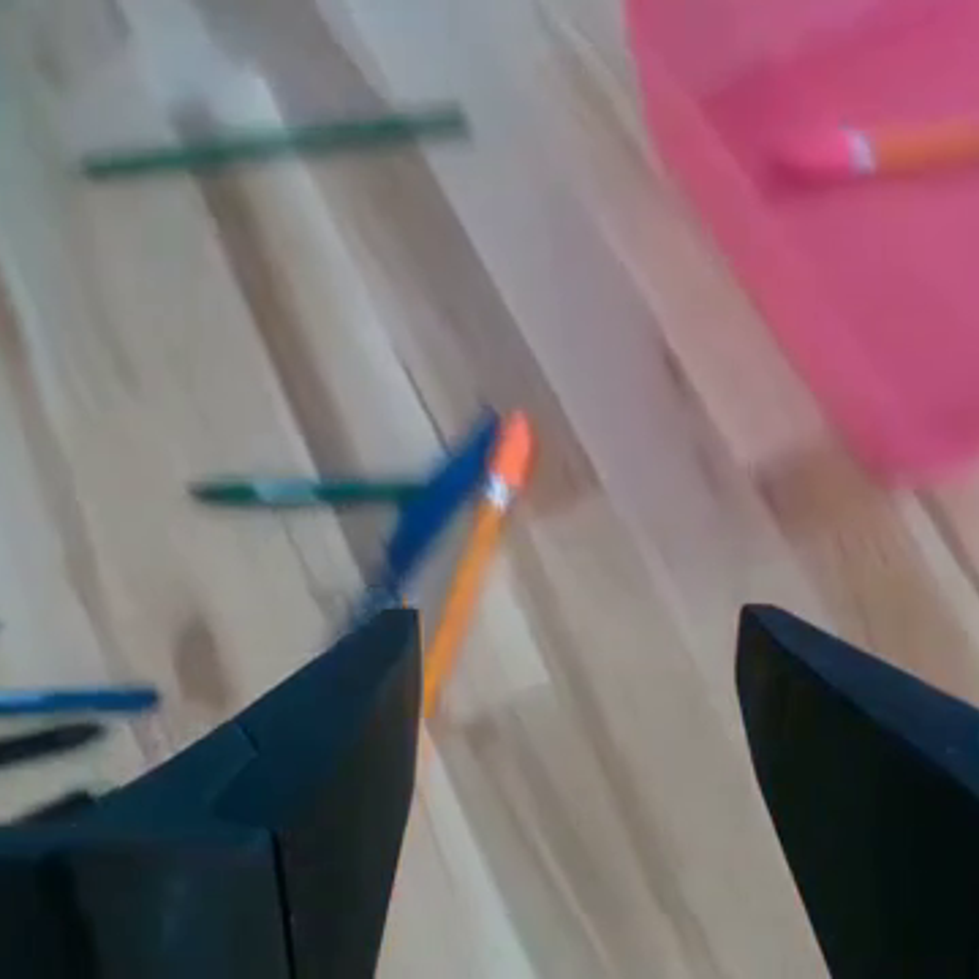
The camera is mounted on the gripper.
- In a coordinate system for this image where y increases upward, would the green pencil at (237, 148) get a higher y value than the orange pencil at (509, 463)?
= yes
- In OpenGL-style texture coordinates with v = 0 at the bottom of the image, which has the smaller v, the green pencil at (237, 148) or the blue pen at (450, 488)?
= the blue pen
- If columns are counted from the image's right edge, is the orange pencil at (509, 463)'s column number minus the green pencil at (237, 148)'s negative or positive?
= negative
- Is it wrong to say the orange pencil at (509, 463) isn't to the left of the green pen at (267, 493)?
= no
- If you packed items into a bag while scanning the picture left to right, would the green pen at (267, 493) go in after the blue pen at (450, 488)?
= no
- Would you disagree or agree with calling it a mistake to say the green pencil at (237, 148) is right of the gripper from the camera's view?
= agree
